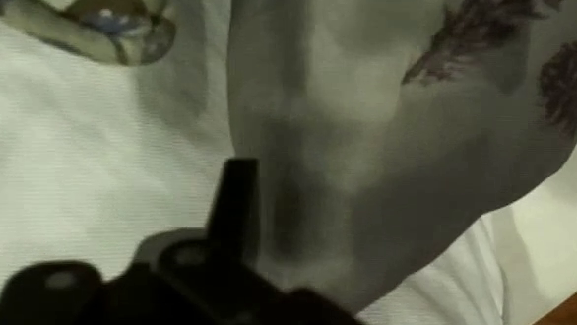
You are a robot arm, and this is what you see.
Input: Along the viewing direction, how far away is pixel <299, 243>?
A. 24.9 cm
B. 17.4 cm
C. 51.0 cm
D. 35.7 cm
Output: B
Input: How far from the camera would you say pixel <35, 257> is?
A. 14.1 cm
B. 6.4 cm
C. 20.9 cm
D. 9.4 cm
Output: C
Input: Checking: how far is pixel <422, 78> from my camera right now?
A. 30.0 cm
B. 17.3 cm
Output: B
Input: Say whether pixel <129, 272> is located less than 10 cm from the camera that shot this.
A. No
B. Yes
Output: A
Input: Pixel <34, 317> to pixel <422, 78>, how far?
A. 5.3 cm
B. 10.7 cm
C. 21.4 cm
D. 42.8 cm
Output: B
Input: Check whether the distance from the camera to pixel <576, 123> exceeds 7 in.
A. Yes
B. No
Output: A
